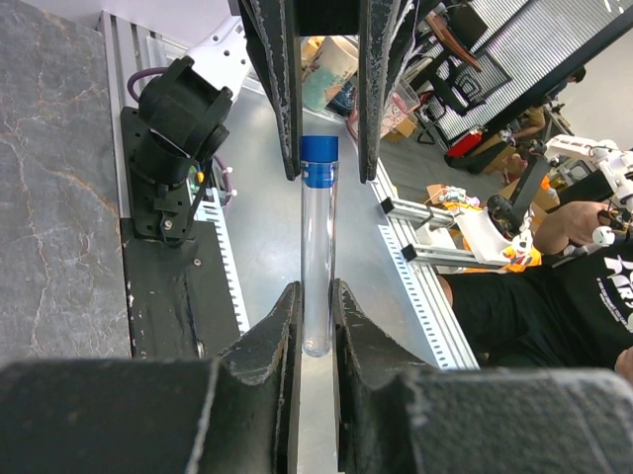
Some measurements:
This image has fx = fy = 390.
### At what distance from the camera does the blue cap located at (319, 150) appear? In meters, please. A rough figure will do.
Roughly 0.13 meters from the viewpoint.

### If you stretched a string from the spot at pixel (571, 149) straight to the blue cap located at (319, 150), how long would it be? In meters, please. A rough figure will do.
approx 0.89 meters

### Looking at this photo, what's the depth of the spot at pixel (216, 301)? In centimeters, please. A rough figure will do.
The spot at pixel (216, 301) sits about 44 centimeters away.

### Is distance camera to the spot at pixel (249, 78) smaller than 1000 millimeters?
Yes

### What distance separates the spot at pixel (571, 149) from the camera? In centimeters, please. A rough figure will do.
The depth is 82 centimeters.

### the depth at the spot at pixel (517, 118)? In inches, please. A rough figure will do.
About 168 inches from the camera.

